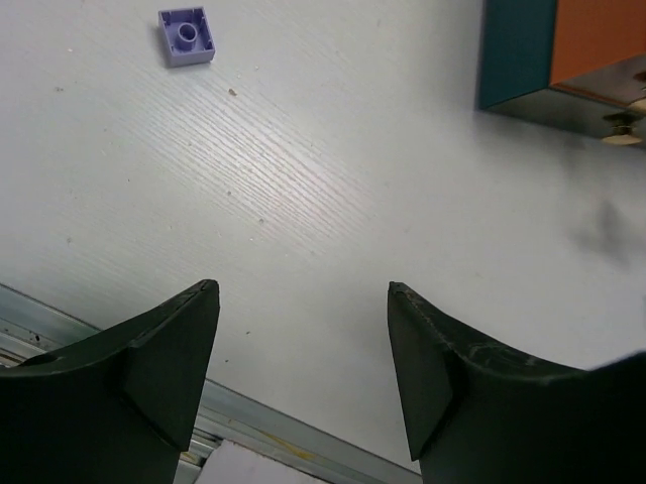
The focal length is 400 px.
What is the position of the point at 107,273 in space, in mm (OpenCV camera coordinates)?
(-154, 21, 291)

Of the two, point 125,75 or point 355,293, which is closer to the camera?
point 125,75

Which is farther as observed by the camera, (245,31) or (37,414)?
(245,31)

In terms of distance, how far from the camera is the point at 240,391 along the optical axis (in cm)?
33.2

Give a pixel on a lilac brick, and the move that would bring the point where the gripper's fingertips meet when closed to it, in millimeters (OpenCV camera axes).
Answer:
(187, 35), offset (-89, -172, 140)

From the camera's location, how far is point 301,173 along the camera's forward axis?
340mm

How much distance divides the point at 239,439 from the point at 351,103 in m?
0.308

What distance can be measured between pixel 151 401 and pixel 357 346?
0.969ft

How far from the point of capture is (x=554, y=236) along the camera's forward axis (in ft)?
1.493

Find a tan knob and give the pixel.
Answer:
(622, 125)

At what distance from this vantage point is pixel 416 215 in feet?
1.261

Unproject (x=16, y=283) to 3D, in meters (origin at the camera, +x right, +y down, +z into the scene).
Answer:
(-0.207, 0.026, 0.271)

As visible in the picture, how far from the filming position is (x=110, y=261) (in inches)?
11.46

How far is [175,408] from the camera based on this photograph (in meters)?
0.106

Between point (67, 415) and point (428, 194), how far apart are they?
36.8 cm

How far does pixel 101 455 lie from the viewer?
7.3 cm

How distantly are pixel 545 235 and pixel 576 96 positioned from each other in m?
0.165

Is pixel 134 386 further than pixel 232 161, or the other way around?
pixel 232 161

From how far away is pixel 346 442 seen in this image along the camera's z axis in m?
0.373
